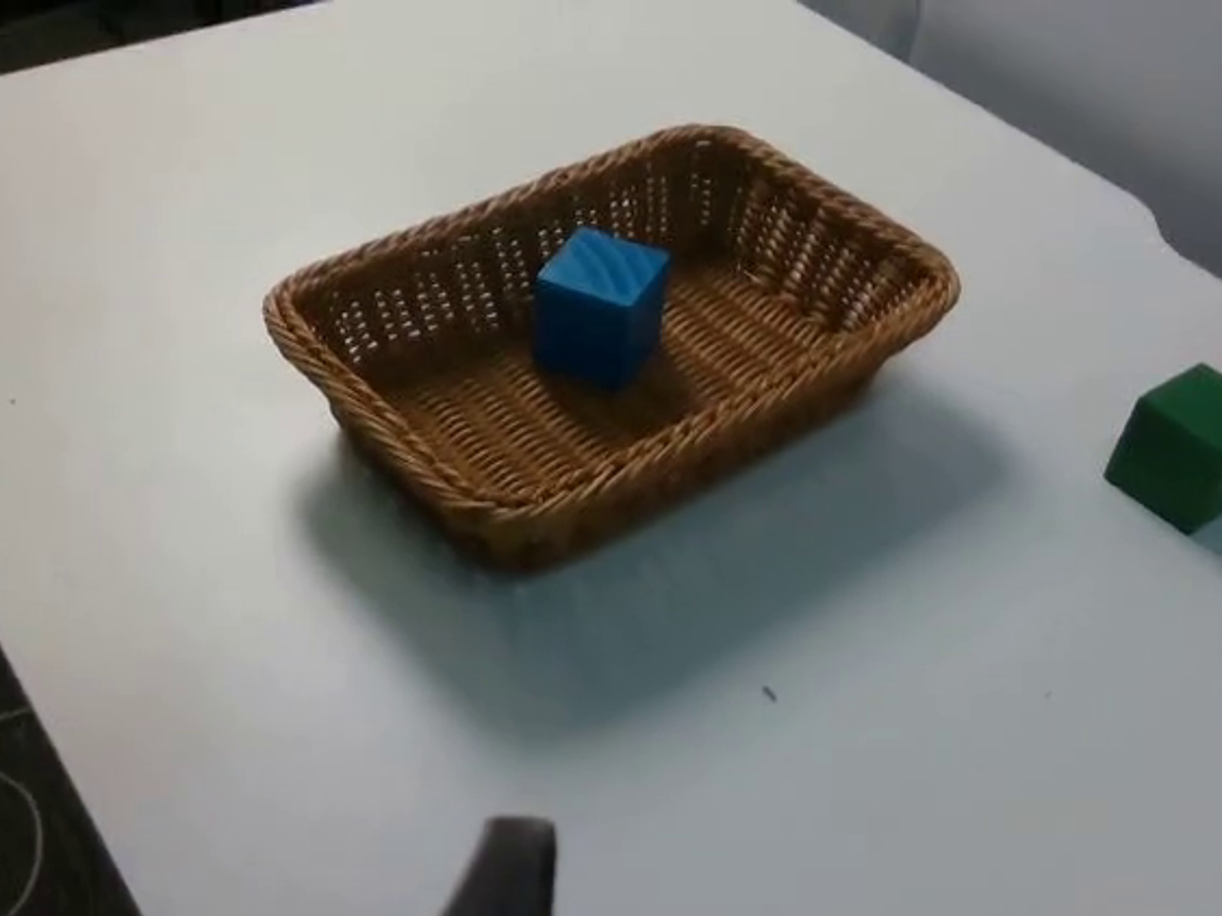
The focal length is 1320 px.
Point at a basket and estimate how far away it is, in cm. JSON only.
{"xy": [508, 511], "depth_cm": 51.3}
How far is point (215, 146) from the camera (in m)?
0.815
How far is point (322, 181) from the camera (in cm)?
79.4
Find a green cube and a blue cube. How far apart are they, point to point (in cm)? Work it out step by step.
Green cube: pixel (1184, 446), depth: about 60.2 cm
Blue cube: pixel (602, 307), depth: about 62.1 cm
Difference in the image plane: about 27.0 cm
Depth difference = 62.1 - 60.2 = 1.9 cm
Straight-line distance = sqrt(difference in the image plane^2 + depth difference^2) = sqrt(27.0^2 + 1.9^2) = 27.1 cm
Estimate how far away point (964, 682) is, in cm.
54.9
